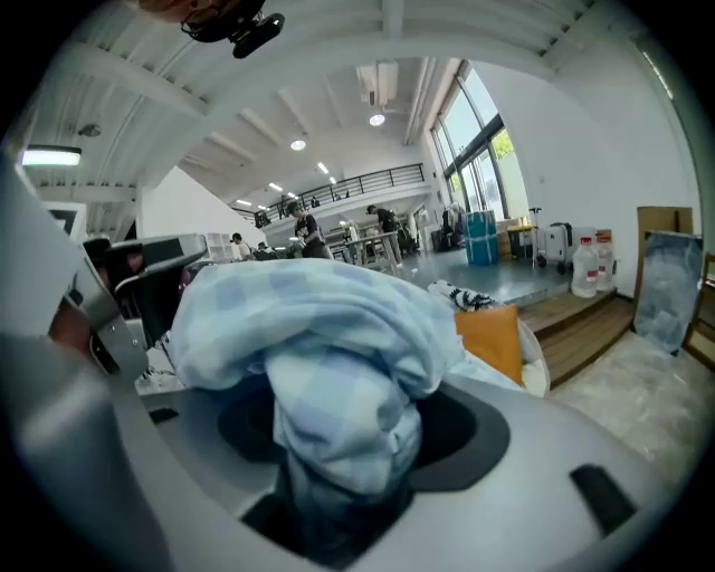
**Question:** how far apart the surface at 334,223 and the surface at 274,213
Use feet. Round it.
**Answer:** Around 9 ft, point to point.

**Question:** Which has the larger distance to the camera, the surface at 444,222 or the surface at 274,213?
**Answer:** My answer is the surface at 274,213.

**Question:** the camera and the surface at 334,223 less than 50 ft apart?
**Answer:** yes

